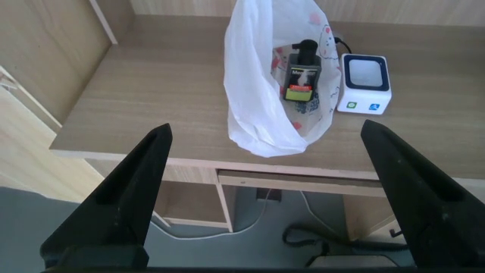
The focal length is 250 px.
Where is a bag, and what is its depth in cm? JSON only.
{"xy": [275, 125], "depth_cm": 37.1}
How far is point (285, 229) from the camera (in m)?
1.088
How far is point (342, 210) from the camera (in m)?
1.128
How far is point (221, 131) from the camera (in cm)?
50.2
